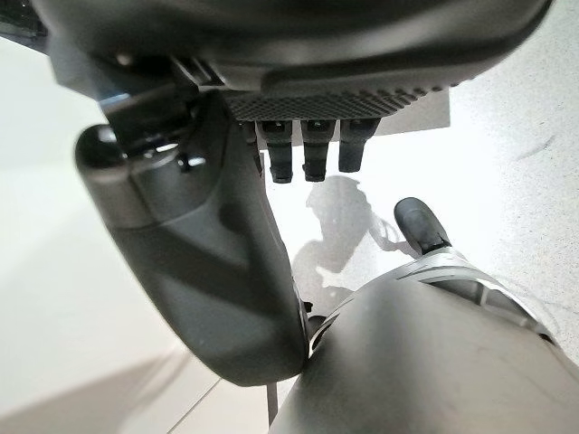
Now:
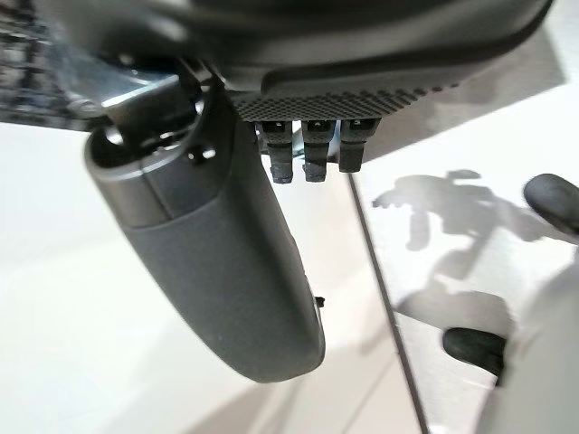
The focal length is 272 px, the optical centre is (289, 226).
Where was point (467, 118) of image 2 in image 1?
hidden
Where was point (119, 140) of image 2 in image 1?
on the gripper
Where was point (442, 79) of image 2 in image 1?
on the gripper
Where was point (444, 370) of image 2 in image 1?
hidden
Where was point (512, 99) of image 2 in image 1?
[405, 129]
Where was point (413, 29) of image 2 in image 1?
on the gripper
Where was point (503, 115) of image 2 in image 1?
[395, 140]
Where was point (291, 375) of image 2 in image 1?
on the gripper
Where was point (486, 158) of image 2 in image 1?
[373, 173]
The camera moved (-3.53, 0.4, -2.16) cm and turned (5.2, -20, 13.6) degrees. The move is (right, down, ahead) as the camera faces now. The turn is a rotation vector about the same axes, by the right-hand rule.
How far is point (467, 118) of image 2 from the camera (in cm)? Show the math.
Match in image 1: hidden, so can't triangulate
Estimated depth ≈ 57.3 cm
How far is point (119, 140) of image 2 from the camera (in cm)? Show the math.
Match in image 1: it moves with the camera, so can't triangulate
Estimated depth ≈ 4.9 cm
